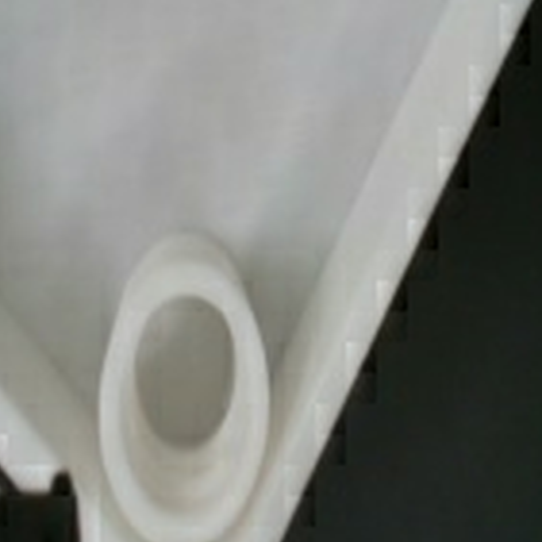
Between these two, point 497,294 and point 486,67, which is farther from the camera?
point 497,294

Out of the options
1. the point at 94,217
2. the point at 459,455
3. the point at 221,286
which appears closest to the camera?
the point at 221,286

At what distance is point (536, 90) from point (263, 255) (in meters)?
0.08

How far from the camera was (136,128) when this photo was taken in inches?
5.54

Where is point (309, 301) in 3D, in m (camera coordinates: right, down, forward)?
(0.010, 0.004, 0.150)

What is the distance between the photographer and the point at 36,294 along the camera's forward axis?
0.463ft

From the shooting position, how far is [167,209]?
0.14m

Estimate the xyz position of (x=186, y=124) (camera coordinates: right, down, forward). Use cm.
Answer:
(-2.0, -1.9, 14.2)

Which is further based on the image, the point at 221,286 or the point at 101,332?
the point at 101,332

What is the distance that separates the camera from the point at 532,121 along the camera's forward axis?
0.16 metres

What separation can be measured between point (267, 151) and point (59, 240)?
0.05 metres

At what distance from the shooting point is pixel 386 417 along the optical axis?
0.16 metres

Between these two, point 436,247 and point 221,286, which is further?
point 436,247

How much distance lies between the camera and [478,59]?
12.5cm

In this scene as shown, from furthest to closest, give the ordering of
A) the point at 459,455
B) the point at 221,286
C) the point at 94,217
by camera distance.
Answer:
1. the point at 459,455
2. the point at 94,217
3. the point at 221,286

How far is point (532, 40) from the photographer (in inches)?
6.10

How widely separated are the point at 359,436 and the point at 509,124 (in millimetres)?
60

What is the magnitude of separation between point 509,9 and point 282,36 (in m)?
0.05

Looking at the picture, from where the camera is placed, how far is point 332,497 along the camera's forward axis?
15.9cm

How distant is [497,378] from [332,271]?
53 mm

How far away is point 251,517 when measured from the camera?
134 millimetres

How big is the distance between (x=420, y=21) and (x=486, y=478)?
0.07 metres

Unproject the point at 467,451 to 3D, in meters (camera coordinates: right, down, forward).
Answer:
(0.053, 0.027, 0.164)
